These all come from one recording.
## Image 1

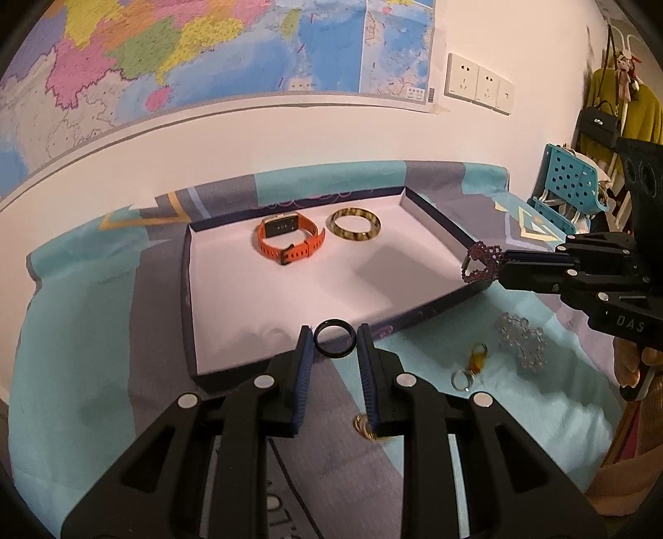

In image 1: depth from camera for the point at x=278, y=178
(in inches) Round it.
13 inches
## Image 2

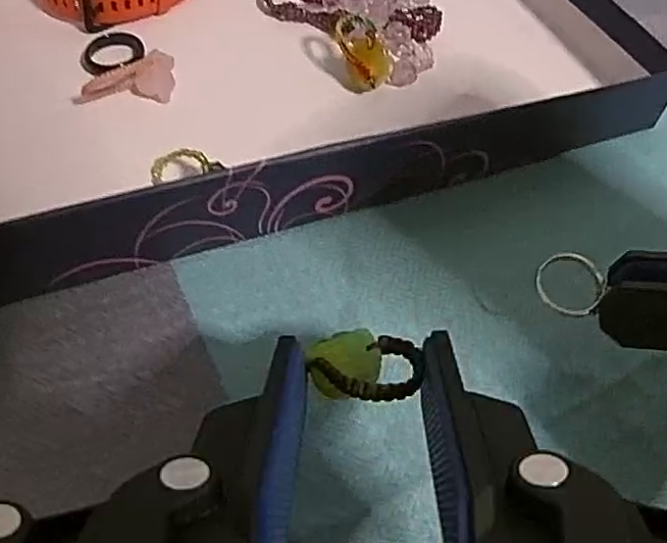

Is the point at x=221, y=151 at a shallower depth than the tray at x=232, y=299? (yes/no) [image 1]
no
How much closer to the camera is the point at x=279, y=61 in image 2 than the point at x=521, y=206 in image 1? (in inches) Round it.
9 inches
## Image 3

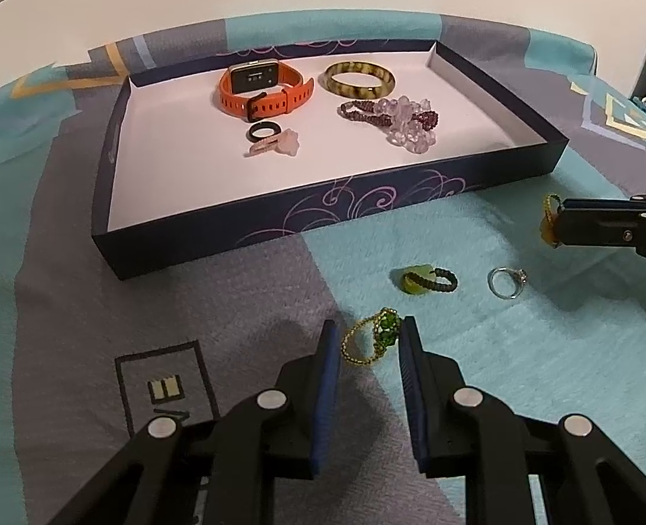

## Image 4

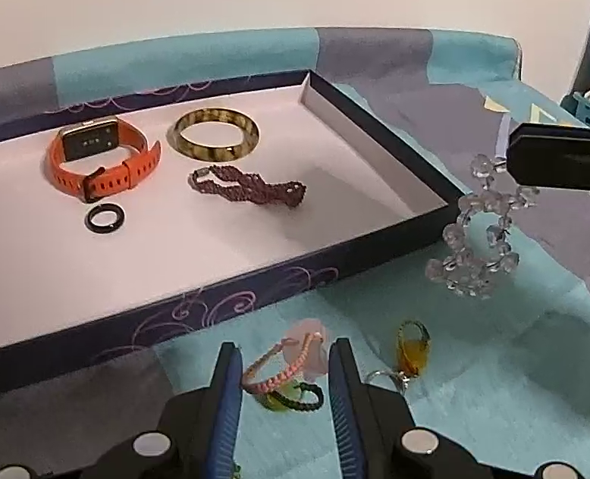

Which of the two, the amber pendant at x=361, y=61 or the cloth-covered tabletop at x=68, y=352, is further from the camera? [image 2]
the amber pendant
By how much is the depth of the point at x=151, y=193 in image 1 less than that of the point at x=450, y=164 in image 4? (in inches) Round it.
3 inches
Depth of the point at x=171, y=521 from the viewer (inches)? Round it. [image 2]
3 inches
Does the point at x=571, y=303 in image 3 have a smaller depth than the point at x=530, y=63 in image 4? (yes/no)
yes
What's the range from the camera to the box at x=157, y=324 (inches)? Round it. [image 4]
8 inches
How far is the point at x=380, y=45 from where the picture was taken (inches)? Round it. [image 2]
8 inches
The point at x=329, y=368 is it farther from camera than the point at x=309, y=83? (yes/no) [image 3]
no
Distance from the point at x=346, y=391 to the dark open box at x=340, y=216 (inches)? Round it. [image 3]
3 inches
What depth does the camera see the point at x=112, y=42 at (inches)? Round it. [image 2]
8 inches
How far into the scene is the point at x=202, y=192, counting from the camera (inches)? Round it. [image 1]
12 inches
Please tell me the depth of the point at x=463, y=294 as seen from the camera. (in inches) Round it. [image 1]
9 inches
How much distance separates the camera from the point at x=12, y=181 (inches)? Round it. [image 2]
7 inches
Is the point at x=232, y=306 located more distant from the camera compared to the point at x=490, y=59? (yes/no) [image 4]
no
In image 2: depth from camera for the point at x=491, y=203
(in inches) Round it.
8 inches
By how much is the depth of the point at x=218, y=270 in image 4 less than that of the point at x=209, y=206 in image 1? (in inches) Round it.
3 inches
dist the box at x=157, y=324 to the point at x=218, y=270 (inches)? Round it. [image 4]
2 inches
